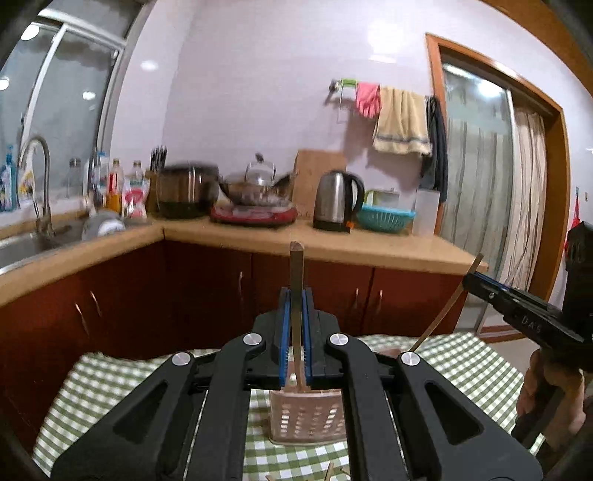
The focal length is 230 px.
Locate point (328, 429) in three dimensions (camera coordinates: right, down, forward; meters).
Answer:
(0.043, 0.259, 0.228)

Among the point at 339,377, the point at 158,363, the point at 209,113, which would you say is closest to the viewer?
the point at 339,377

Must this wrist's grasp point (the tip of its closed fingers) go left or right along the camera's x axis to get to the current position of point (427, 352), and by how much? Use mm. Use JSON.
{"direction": "right", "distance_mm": 322}

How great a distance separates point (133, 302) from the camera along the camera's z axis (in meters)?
0.59

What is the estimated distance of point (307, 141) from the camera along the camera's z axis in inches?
44.22

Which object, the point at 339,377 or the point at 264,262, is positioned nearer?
the point at 339,377

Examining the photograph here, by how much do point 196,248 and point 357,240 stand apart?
0.54 m

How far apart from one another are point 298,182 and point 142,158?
98.7 cm

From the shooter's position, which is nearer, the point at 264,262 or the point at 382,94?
the point at 264,262

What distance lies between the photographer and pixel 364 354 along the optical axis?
67mm

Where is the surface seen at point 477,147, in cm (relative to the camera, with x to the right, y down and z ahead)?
(129.5, -65.7, 116.0)

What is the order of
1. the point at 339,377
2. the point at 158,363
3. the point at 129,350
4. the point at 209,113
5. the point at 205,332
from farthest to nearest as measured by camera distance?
the point at 209,113 → the point at 205,332 → the point at 129,350 → the point at 158,363 → the point at 339,377

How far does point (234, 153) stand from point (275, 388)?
130.0cm

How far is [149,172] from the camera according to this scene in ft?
3.05

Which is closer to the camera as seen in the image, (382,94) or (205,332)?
(205,332)

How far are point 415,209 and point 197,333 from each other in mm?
1086

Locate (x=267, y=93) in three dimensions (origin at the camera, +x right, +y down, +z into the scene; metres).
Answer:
(-0.164, -0.824, 1.095)

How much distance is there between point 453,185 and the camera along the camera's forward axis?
125.9 centimetres

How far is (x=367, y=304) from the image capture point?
662 millimetres

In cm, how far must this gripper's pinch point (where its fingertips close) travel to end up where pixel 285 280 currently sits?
55.9

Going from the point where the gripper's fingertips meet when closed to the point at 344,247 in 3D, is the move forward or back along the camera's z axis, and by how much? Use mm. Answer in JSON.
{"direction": "forward", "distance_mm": 520}

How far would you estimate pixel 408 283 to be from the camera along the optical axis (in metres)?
0.62

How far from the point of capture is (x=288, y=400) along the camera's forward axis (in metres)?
0.20

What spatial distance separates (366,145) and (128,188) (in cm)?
119.2

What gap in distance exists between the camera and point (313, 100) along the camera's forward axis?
42.03 inches

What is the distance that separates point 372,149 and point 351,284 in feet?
2.52

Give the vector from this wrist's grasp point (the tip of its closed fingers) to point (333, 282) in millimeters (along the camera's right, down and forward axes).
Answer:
(109, 93, 530)
